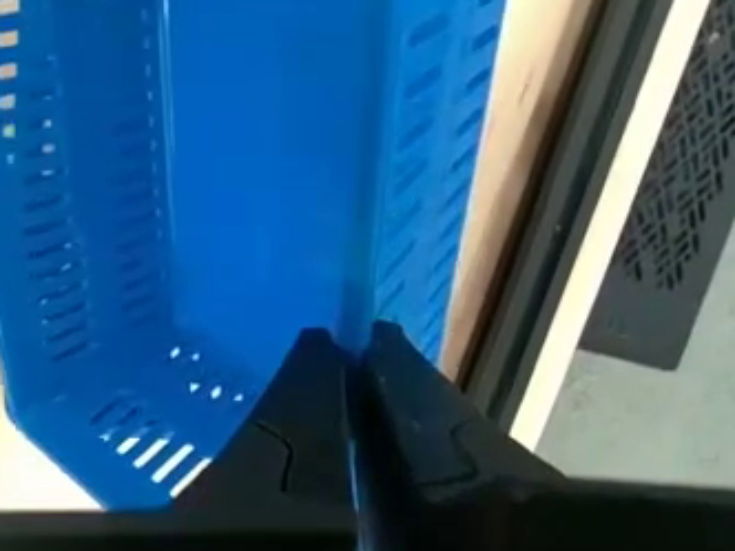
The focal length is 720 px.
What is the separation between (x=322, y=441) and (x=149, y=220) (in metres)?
0.139

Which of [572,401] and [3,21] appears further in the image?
[572,401]

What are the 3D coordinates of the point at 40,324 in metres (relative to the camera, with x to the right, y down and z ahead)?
(-0.086, 0.013, 0.177)

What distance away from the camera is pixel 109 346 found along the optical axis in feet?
0.650

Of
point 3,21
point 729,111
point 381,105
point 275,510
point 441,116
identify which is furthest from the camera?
point 729,111

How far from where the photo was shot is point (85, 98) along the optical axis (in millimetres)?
164

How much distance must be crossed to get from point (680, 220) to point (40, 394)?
22.16 inches

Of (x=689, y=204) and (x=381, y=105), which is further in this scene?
(x=689, y=204)

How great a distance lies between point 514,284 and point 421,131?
0.189 meters

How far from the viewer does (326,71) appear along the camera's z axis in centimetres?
15.5

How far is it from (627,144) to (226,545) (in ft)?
0.936

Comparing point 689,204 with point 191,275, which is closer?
point 191,275

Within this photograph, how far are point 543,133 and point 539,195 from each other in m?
0.025

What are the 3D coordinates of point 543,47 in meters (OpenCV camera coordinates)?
(0.066, -0.088, 0.284)

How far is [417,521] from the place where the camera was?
6.9cm

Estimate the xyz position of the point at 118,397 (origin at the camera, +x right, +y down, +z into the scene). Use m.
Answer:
(-0.070, 0.035, 0.195)

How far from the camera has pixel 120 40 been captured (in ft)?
0.543

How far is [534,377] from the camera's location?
0.984ft

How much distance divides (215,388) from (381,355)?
12.1 cm

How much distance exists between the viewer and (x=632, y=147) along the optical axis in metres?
0.294

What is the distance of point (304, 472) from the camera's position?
64mm

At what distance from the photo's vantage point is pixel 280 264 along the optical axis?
0.184 metres

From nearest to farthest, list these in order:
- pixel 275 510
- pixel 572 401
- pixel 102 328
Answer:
1. pixel 275 510
2. pixel 102 328
3. pixel 572 401
